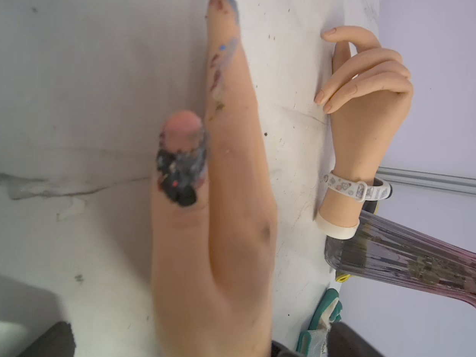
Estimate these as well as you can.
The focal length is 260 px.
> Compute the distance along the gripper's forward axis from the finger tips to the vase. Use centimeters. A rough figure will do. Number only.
24
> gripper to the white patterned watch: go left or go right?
right
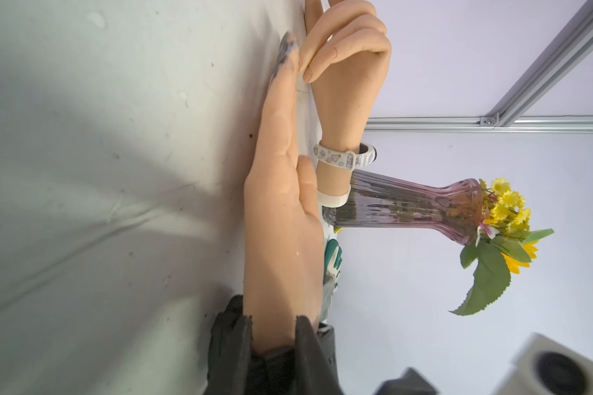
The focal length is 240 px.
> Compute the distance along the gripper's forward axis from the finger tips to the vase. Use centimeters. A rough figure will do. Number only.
29
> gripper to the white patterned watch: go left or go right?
right
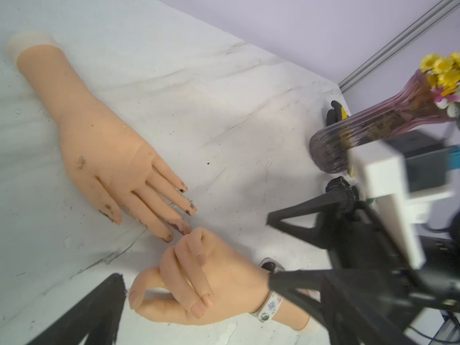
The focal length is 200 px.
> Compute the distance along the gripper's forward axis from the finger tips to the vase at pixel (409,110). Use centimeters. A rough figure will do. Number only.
28
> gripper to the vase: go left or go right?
right
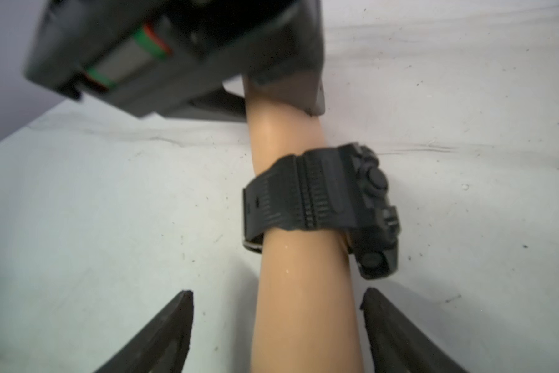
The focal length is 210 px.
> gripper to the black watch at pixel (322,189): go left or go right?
right
